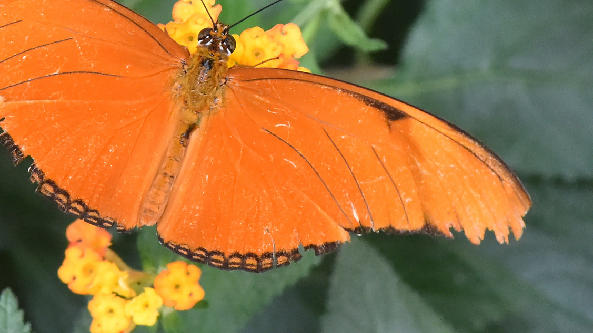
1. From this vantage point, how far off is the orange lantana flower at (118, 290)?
Around 11.9 cm.
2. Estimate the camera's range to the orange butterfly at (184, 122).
It's 12.1 cm away.
